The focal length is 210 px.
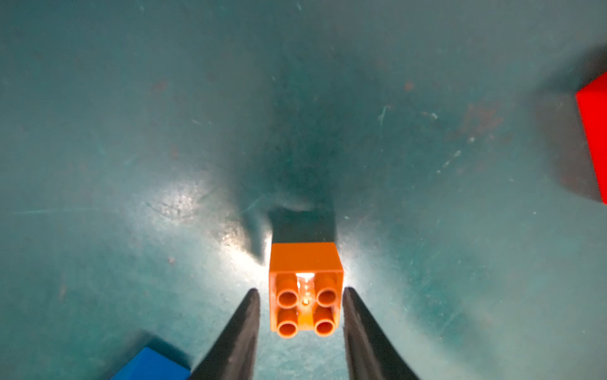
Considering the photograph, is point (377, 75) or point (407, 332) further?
point (407, 332)

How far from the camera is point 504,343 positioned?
13.3 cm

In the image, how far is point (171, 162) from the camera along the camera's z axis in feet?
0.286

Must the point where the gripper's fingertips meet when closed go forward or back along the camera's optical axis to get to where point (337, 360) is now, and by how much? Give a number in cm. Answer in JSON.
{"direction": "forward", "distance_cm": 3.6}

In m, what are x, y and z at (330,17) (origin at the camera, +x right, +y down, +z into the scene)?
(0.010, -0.055, 0.074)

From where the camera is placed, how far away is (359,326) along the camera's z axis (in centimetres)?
7.2

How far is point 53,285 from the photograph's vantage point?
0.339 feet

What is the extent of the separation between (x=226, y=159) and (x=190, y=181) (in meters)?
0.019

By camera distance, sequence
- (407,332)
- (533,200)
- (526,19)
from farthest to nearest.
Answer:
(407,332), (533,200), (526,19)

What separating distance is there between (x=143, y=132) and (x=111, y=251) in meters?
0.058

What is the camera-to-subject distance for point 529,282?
0.388ft

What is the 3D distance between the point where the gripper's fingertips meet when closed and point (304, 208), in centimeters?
4.1

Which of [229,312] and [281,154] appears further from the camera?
[229,312]

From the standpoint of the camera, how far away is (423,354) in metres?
0.133

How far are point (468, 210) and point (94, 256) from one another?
178mm

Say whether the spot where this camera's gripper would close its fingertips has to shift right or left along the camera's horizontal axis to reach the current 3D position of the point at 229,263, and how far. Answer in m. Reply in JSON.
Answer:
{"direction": "left", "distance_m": 0.035}

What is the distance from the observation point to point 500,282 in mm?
117

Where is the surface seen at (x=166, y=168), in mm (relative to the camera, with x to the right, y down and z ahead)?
(-56, -6, 88)

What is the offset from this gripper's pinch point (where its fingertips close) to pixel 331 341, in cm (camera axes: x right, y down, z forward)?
(1.8, 3.5, 3.0)

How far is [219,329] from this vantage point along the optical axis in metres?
0.118

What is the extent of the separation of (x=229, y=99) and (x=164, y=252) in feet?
0.242

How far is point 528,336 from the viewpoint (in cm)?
13.2

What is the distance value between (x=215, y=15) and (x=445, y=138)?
0.099 metres

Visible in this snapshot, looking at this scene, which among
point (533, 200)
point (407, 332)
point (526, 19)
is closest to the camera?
point (526, 19)

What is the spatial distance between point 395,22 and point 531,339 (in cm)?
19.2

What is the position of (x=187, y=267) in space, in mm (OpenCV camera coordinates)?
(-56, 37, 104)

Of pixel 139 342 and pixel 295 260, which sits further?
pixel 139 342
